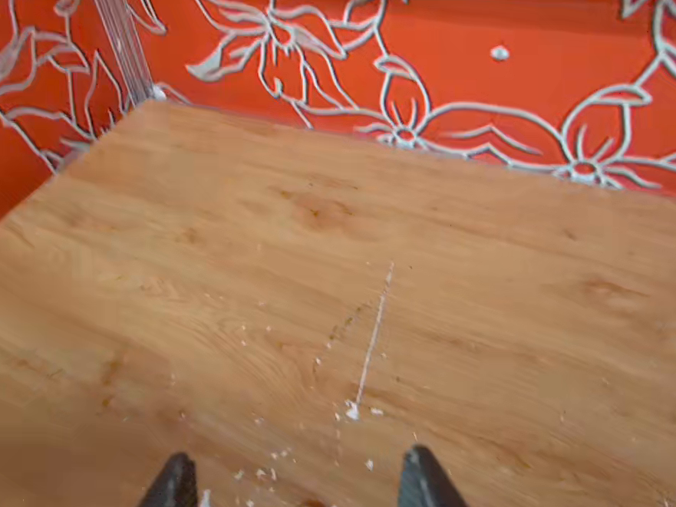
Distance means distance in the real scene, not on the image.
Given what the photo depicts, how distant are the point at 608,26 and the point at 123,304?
61.5 cm

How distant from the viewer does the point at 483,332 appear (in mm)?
528

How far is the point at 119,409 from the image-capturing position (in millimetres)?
500

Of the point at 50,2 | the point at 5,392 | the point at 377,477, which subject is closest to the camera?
the point at 377,477

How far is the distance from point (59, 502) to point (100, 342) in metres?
0.151

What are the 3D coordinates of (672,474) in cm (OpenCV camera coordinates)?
(25.1, 15.2, 43.4)

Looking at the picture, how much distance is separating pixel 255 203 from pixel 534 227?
0.346 metres

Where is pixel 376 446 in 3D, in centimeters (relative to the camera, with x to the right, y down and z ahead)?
(3.0, 14.9, 46.2)

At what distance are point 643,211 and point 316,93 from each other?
45.5 centimetres

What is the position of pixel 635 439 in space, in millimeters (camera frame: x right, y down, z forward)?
(236, 135, 453)

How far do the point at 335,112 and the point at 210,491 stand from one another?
526mm

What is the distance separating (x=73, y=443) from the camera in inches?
18.92

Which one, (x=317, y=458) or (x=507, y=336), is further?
(x=507, y=336)

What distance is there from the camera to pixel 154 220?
678 mm

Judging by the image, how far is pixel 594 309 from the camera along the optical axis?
0.534 metres

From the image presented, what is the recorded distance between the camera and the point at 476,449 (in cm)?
45.6

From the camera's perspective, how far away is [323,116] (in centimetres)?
79.9

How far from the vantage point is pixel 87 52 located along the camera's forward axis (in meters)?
0.810

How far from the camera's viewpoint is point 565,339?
20.35 inches

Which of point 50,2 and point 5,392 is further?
point 50,2

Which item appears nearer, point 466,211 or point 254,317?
point 254,317

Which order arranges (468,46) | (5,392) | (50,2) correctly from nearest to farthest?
(5,392) → (468,46) → (50,2)

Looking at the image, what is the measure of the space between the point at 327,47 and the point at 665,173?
1.496 feet
